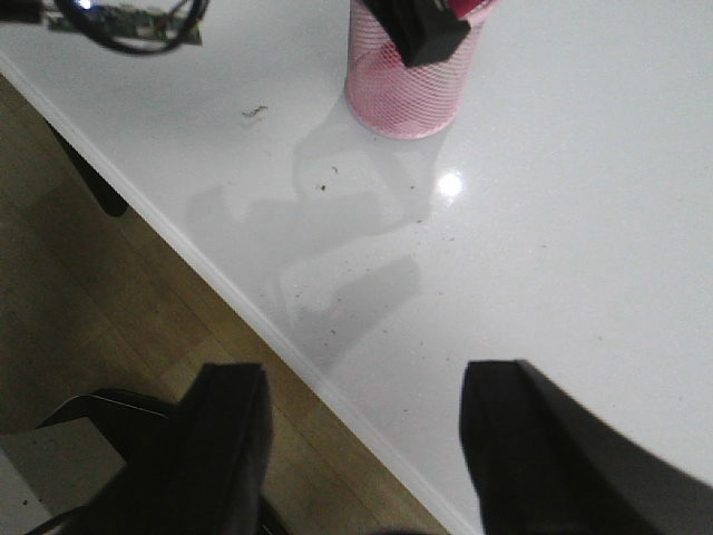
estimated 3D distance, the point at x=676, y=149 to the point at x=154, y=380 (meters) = 0.978
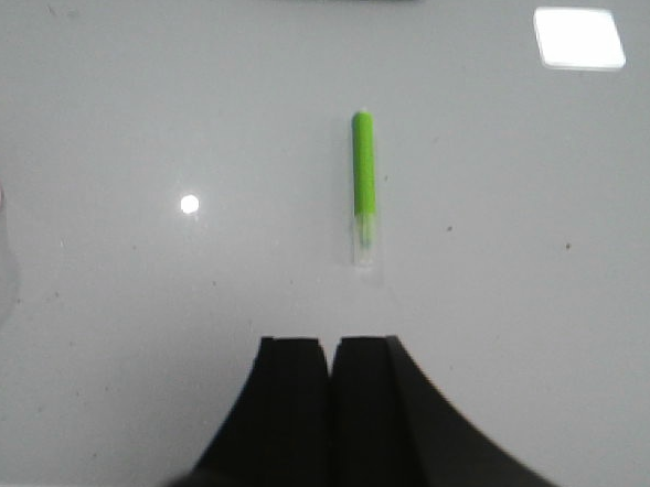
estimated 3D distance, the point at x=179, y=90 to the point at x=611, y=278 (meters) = 0.353
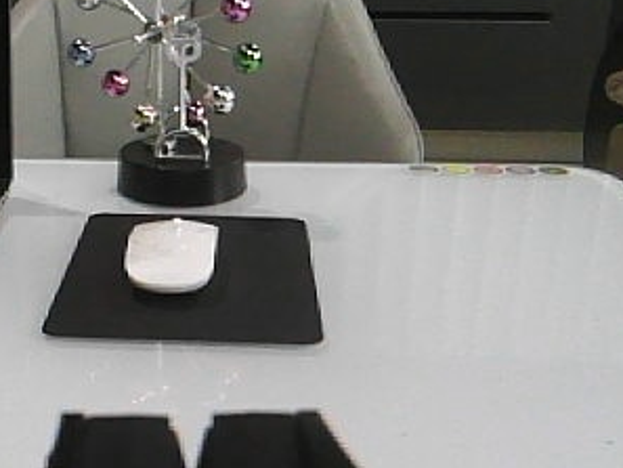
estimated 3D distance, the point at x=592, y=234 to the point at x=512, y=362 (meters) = 0.228
